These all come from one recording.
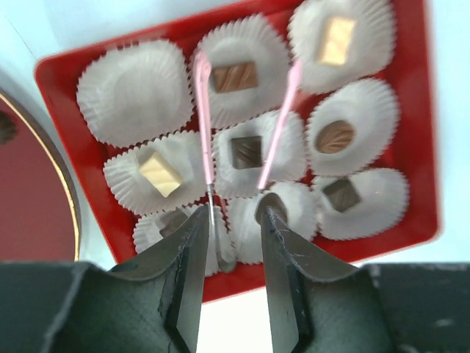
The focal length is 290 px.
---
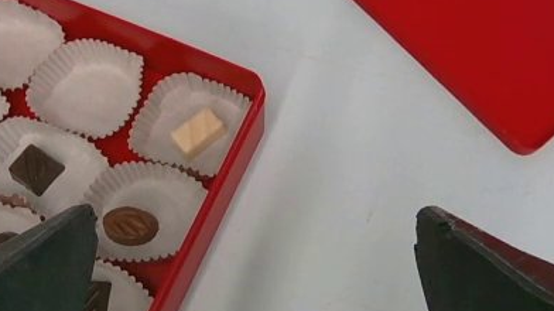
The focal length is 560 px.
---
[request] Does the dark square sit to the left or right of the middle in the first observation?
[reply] right
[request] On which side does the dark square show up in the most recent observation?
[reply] left
